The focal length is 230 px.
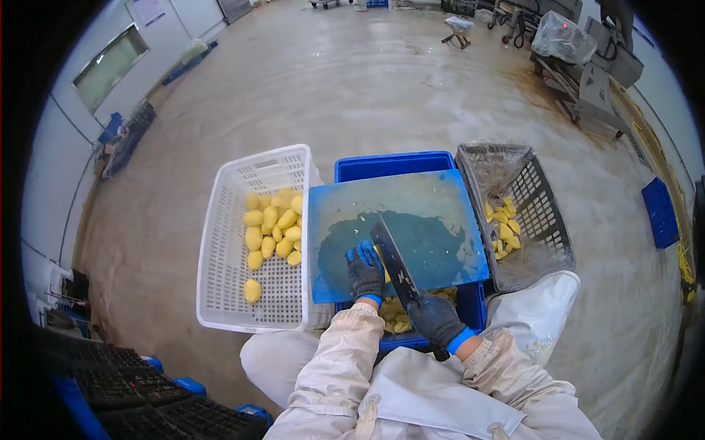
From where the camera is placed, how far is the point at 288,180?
877 mm

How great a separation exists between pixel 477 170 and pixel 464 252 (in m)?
0.339

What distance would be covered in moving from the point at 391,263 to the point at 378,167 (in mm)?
379

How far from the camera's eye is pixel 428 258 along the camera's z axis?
55.9cm

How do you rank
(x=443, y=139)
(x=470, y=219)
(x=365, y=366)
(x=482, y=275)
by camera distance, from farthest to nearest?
(x=443, y=139)
(x=470, y=219)
(x=482, y=275)
(x=365, y=366)

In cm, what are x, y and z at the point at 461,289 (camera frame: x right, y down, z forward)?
(31.9, 19.7, 70.6)

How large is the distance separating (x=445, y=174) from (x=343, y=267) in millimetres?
409

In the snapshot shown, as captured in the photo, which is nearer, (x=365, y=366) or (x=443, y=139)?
(x=365, y=366)

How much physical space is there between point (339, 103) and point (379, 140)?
454 mm

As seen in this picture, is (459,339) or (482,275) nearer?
(459,339)

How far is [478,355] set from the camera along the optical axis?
285mm

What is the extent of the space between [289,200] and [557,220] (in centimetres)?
106.3

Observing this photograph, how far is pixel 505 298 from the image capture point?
451mm

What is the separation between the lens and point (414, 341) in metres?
0.521

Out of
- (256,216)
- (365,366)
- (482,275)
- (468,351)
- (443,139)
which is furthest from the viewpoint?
(443,139)

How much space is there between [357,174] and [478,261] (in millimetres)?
454

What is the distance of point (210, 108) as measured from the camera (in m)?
1.463

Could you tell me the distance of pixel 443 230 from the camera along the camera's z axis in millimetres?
586

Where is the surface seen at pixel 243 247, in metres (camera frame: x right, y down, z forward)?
(-0.534, 0.065, 0.872)

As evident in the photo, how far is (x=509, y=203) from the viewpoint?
852 mm

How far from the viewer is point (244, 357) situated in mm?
353

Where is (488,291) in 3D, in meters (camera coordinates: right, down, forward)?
(0.433, 0.212, 0.711)

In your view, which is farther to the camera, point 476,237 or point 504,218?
point 504,218
